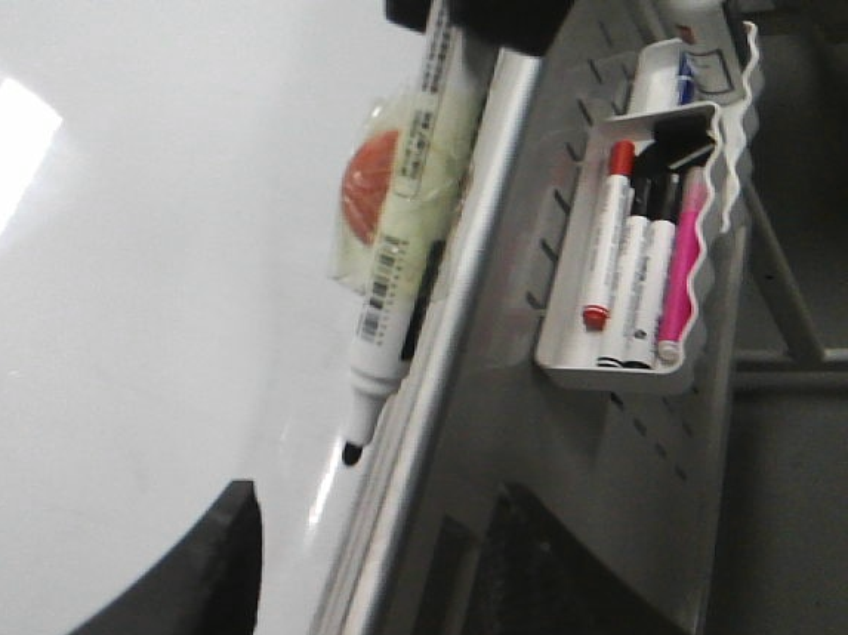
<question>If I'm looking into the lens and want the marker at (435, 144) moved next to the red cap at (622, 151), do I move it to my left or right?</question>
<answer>left</answer>
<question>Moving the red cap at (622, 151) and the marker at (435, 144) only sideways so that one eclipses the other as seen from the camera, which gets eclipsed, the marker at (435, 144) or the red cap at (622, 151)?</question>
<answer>the red cap</answer>
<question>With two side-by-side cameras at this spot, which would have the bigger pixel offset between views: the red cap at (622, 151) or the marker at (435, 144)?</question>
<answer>the marker</answer>
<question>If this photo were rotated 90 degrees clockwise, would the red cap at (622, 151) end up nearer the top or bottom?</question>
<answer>bottom</answer>
